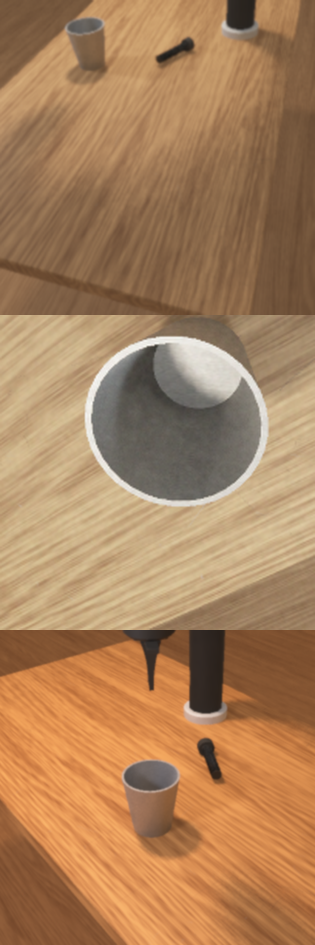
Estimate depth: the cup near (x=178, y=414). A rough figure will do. 0.35 m
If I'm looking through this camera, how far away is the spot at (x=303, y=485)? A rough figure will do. 0.38 m
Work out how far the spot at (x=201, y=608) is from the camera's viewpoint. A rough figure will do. 1.45 m
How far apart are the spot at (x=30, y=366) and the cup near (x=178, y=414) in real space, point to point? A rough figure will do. 0.10 m
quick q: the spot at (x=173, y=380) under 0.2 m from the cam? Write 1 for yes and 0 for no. 0
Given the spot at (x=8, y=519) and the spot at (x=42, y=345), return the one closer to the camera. The spot at (x=42, y=345)
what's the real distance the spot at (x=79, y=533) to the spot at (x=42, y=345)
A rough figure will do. 0.14 m
